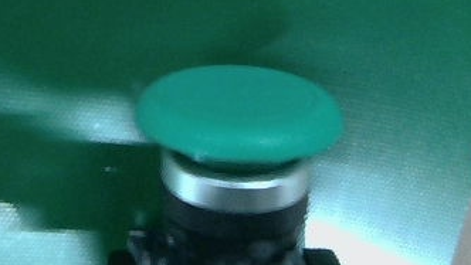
Length of the green-capped button at column 243, row 116 (longest side)?

1.6 inches

From this vantage point, how far off is the green-capped button at column 243, row 116?

5.0 inches

